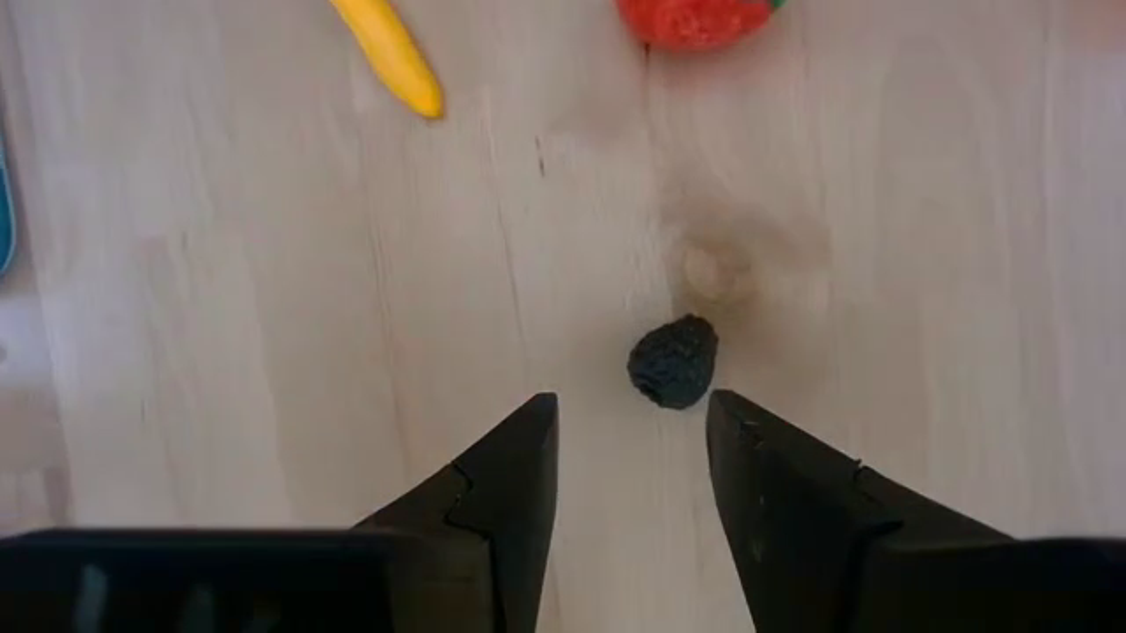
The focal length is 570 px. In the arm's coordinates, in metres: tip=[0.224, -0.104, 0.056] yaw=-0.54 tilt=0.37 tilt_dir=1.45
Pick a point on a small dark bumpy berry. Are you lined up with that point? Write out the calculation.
Small dark bumpy berry: pixel (674, 352)
Going straight down, the gripper lands at: (632, 392)
Error right in the image: about 0.011 m
Error up in the image: about 0.010 m
Image right, in the arm's axes = (cos(yaw), sin(yaw)) = (cos(-0.54), sin(-0.54)) = (0.858, -0.514)
Image up, in the arm's axes = (-sin(yaw), cos(yaw)) = (0.514, 0.858)
Move = error right * image right + error up * image up = 0.011 * (0.858, -0.514) + 0.010 * (0.514, 0.858) = (0.015, 0.003) m
New position = tip + move = (0.224, -0.104) + (0.015, 0.003) = (0.239, -0.101) m
Length of the move = sqrt(0.015^2 + 0.003^2) = 0.015 m
Lined up (within 0.02 m)? 0.015 < 0.02, so yes
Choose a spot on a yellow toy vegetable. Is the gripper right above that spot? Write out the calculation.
Yellow toy vegetable: pixel (424, 99)
Going straight down, the gripper lands at: (632, 392)
Error right in the image: about -0.062 m
Error up in the image: about 0.085 m
Image right, in the arm's axes = (cos(yaw), sin(yaw)) = (cos(-0.54), sin(-0.54)) = (0.858, -0.514)
Image up, in the arm's axes = (-sin(yaw), cos(yaw)) = (0.514, 0.858)
Move = error right * image right + error up * image up = -0.062 * (0.858, -0.514) + 0.085 * (0.514, 0.858) = (-0.010, 0.105) m
New position = tip + move = (0.224, -0.104) + (-0.010, 0.105) = (0.214, 0.001) m
Length of the move = sqrt((-0.010)^2 + 0.105^2) = 0.105 m
Lined up (within 0.02 m)? 0.105 >= 0.02, so no
